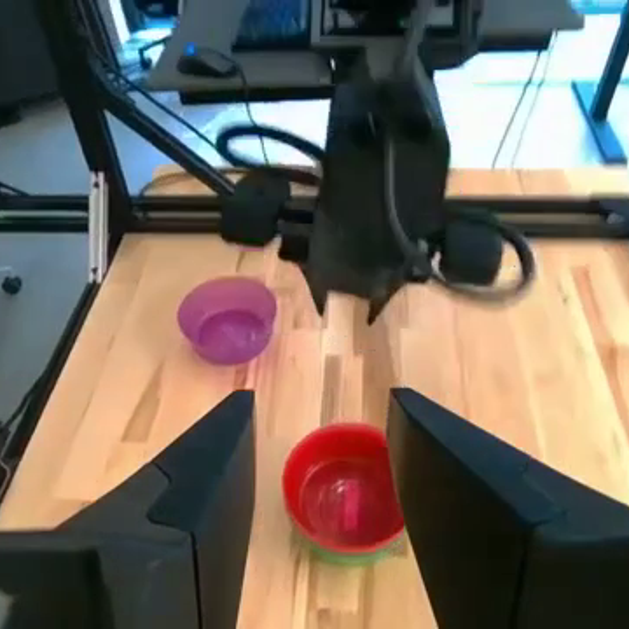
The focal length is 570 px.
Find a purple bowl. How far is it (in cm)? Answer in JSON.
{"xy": [226, 311], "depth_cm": 73.4}
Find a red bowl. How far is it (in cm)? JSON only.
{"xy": [339, 495], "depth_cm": 52.2}
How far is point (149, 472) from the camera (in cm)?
7.1
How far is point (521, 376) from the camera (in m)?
0.635
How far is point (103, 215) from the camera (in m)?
0.807
